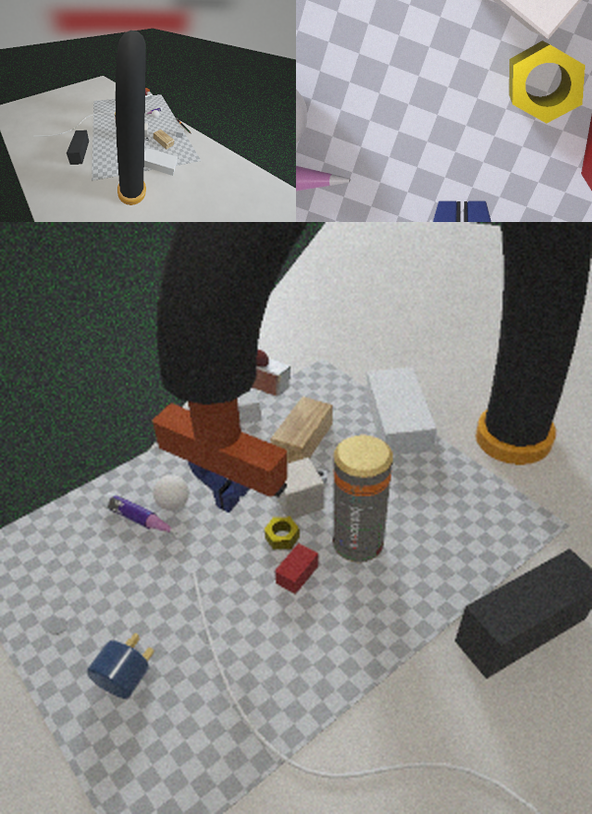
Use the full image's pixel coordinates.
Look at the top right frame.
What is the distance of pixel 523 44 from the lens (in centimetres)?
15.7

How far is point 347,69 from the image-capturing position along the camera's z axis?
0.170 m

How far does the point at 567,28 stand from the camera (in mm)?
153

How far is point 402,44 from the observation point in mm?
163

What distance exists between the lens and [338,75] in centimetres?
17.1

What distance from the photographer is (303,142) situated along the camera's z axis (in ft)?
0.607

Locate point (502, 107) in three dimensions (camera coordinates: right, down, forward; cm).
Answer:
(3.1, -0.2, 16.9)

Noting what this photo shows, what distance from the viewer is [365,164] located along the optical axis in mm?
186

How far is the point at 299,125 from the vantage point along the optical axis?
0.157 meters

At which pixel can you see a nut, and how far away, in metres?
(560, 96), 0.153 metres
